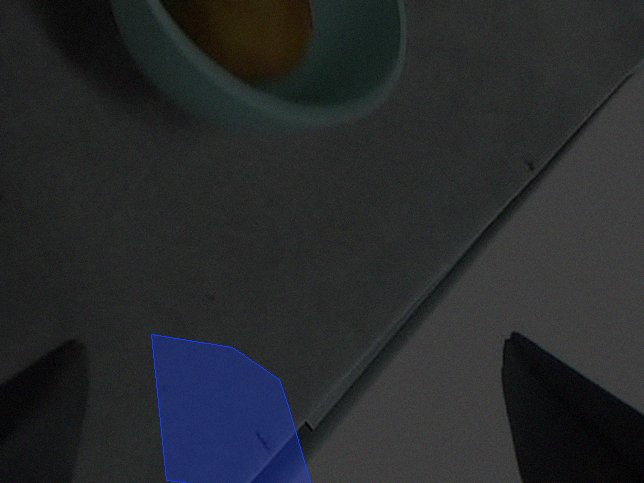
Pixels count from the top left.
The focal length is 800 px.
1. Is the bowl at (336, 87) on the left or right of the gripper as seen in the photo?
right
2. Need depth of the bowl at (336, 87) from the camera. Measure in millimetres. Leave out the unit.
350
